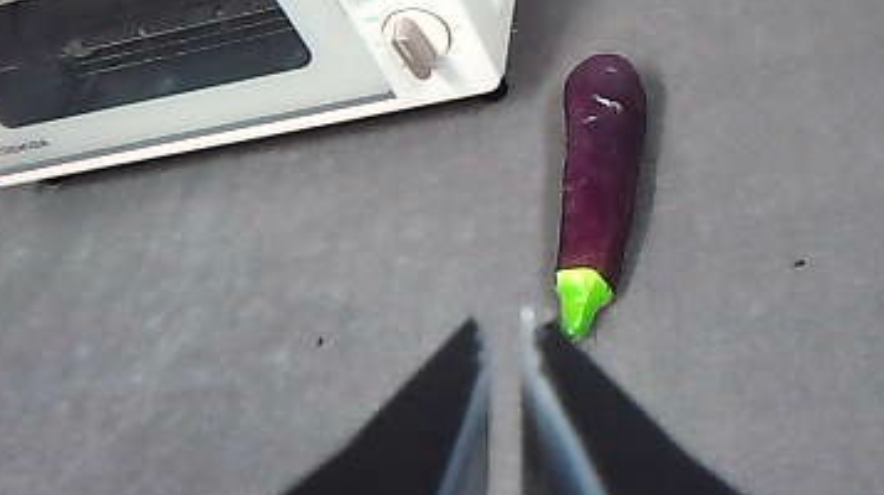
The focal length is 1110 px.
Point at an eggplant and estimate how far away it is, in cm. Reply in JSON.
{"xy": [598, 162], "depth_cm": 55.1}
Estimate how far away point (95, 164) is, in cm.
70.5
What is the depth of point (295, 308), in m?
0.60
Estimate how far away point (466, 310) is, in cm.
56.2
